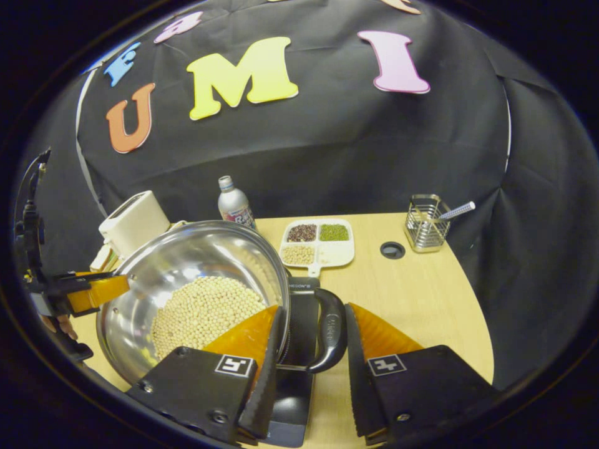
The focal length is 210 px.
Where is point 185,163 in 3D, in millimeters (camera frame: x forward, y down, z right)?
(602, -248, -412)

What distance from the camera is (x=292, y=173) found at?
60.7 centimetres

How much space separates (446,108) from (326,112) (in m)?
0.381

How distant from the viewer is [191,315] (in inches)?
7.28

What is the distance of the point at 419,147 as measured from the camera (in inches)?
18.98

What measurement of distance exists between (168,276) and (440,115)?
0.773m

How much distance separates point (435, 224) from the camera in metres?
0.326

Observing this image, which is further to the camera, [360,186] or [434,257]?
[360,186]

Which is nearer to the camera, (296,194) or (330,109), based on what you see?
(330,109)

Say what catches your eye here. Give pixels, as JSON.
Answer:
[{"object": "cooktop", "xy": [298, 349]}]

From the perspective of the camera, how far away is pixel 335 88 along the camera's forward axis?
1.400 ft

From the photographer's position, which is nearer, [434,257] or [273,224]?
[434,257]

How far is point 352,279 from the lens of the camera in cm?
34.3

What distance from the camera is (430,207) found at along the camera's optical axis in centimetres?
37.3

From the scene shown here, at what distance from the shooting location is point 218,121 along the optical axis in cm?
52.1

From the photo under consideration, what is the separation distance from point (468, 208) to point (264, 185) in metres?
0.575

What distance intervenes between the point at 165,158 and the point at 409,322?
0.885m

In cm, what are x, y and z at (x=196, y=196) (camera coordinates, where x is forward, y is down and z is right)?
(68.4, -12.1, -39.4)
